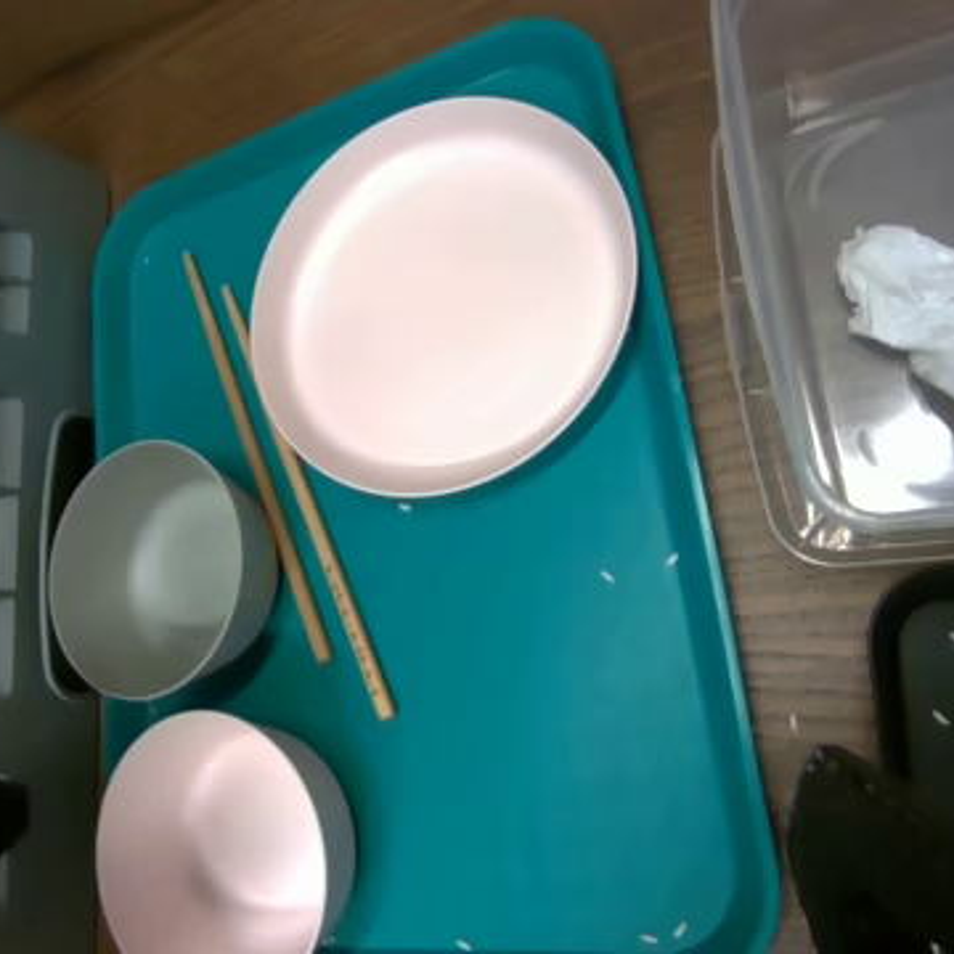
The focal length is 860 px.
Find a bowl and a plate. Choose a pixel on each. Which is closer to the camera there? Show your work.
Bowl: pixel (160, 586), depth ≈ 45.0 cm
Plate: pixel (443, 300), depth ≈ 39.9 cm
Comparison: 39.9 < 45.0
Closer to the camera: plate
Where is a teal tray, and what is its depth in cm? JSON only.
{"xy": [555, 793], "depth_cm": 33.9}
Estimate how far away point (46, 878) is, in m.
0.422
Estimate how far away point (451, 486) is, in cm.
36.5
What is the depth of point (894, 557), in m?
0.300
